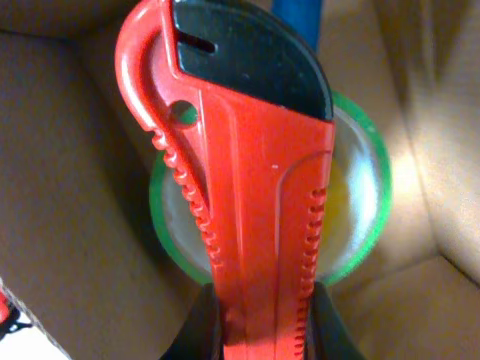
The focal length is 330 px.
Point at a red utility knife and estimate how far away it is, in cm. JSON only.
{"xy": [209, 54], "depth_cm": 5.7}
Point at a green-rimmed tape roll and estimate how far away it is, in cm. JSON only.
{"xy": [366, 245], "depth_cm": 12.7}
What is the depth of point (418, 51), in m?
0.133
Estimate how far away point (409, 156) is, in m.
0.172
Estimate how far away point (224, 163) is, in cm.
6.4
